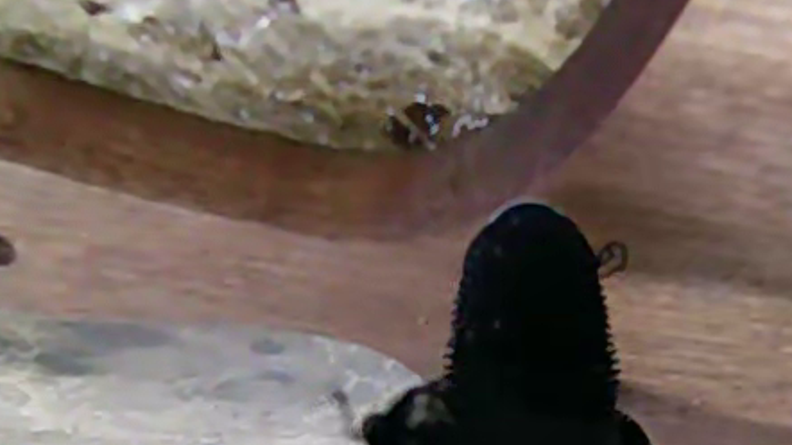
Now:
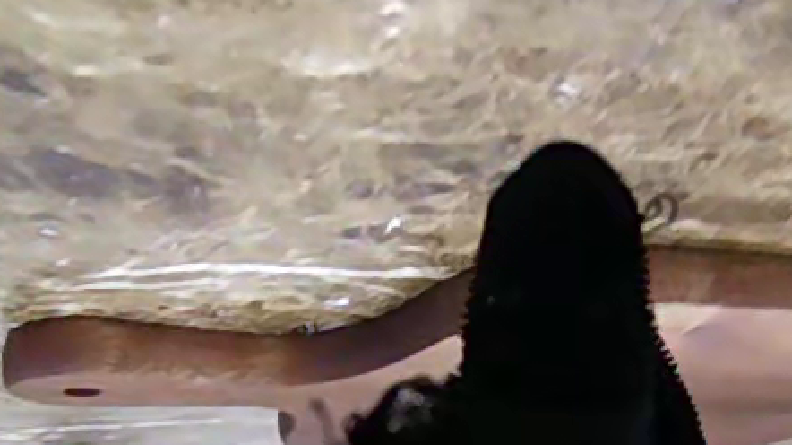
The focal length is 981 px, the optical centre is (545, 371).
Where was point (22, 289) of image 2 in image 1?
out of view
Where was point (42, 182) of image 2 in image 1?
out of view
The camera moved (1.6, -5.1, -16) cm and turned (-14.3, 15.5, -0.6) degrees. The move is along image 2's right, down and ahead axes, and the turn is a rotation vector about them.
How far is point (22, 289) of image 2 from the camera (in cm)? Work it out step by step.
In image 1: out of view, so can't triangulate
Depth ≈ 21.9 cm
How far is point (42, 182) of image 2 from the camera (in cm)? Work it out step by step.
In image 1: out of view, so can't triangulate
Depth ≈ 17.1 cm
